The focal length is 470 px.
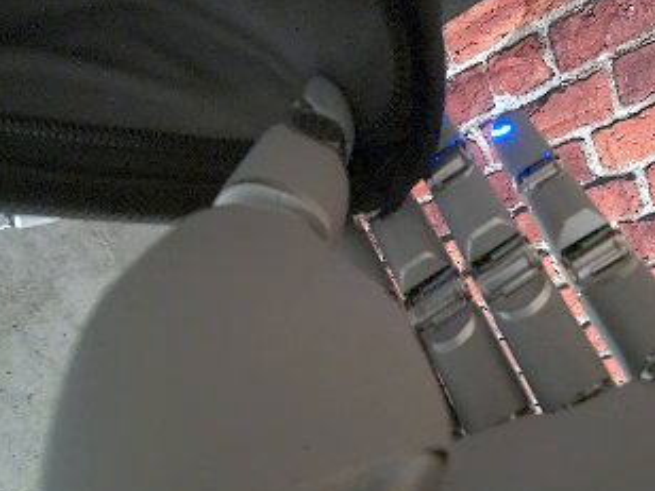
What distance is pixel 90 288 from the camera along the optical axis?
991 millimetres

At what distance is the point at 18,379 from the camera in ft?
2.922

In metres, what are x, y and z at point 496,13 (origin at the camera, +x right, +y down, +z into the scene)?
(0.222, -0.276, 0.615)

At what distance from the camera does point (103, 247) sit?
1022mm

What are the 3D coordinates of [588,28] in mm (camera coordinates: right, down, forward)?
(319, -246, 552)

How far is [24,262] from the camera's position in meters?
0.945

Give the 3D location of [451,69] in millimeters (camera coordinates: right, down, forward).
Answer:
(178, -226, 670)

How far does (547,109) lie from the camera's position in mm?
614

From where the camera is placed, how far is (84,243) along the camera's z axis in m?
1.007

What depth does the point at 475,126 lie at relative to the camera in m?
0.682

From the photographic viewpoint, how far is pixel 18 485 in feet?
2.781

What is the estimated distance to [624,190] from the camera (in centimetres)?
59.0
